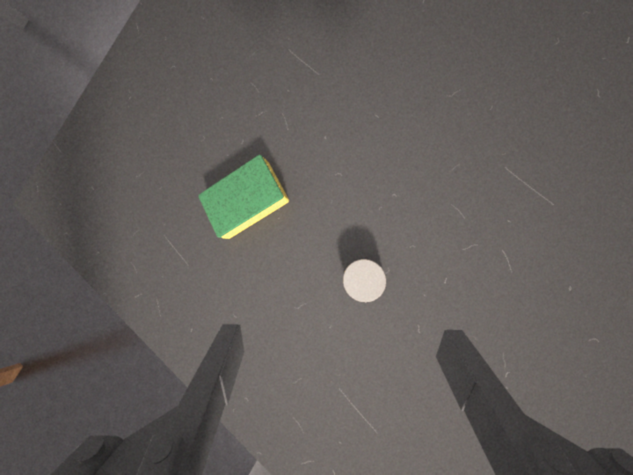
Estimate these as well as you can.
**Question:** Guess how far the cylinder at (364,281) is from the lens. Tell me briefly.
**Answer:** Maybe 27.2 centimeters.

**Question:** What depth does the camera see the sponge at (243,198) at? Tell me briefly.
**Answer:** Approximately 31.6 centimeters.

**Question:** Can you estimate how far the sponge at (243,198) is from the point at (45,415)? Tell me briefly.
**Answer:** approx 232.0 centimeters

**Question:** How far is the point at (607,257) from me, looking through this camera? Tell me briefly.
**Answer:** I'd say 25.3 centimeters.

